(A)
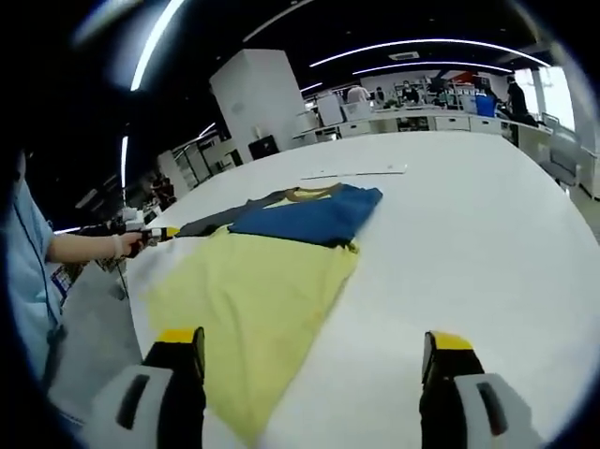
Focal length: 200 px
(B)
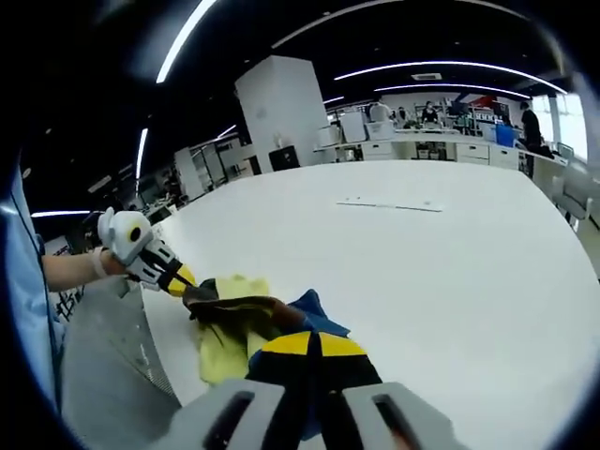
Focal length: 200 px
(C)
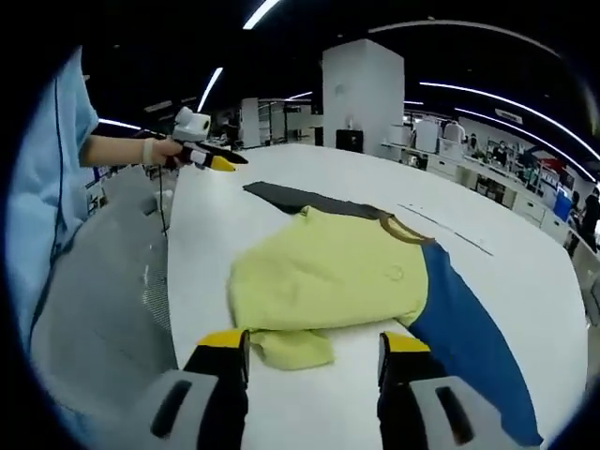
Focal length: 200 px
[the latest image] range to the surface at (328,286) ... 257 millimetres
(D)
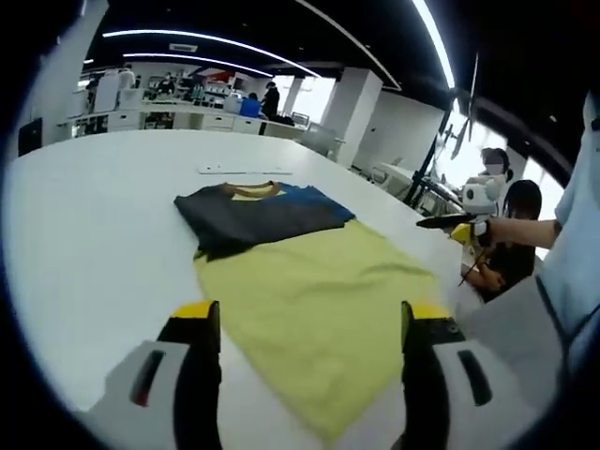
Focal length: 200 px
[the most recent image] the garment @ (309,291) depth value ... 226 millimetres
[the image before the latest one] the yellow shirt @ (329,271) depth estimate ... 286 millimetres
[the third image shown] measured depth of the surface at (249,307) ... 201 millimetres
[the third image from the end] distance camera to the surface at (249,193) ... 1026 millimetres
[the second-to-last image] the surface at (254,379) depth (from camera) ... 153 millimetres
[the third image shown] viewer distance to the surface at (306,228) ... 385 millimetres
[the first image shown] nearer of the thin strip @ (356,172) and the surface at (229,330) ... The surface at (229,330)
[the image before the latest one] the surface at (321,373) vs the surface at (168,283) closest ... The surface at (321,373)
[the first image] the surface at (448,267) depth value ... 167 millimetres
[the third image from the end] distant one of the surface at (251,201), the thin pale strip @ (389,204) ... The surface at (251,201)
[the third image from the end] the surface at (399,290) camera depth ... 243 millimetres
